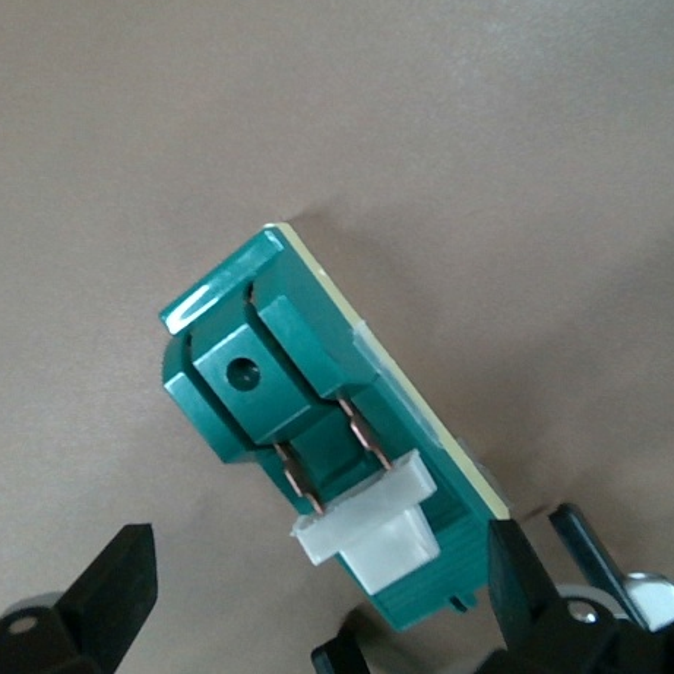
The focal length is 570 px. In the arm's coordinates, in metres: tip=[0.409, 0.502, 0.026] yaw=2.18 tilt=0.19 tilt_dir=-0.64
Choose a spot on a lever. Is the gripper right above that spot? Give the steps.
Lever: at (383, 537)
Going straight down, the gripper lands at: (323, 531)
Gap right in the image: about 0.020 m
Gap up in the image: about 0.009 m
Image right, in the arm's axes = (cos(yaw), sin(yaw)) = (cos(2.18), sin(2.18)) = (-0.572, 0.820)
Image up, in the arm's axes = (-sin(yaw), cos(yaw)) = (-0.820, -0.572)
Move = gap right * image right + gap up * image up = 0.020 * (-0.572, 0.820) + 0.009 * (-0.820, -0.572) = (-0.019, 0.011) m
Target = tip + move = (0.409, 0.502) + (-0.019, 0.011) = (0.390, 0.513) m
Length of the move = sqrt((-0.019)^2 + 0.011^2) = 0.022 m
Lined up (within 0.02 m)? 0.022 >= 0.02, so no
